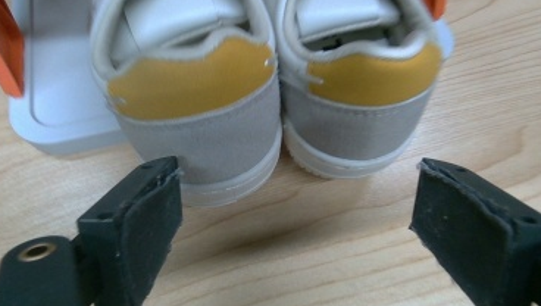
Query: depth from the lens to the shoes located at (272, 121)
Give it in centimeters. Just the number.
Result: 11.2
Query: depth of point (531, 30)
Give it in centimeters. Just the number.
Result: 21.2
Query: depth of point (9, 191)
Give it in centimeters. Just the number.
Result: 14.7
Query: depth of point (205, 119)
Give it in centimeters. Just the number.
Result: 9.2
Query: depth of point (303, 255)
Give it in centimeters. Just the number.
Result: 14.4
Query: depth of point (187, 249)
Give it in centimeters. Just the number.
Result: 14.2
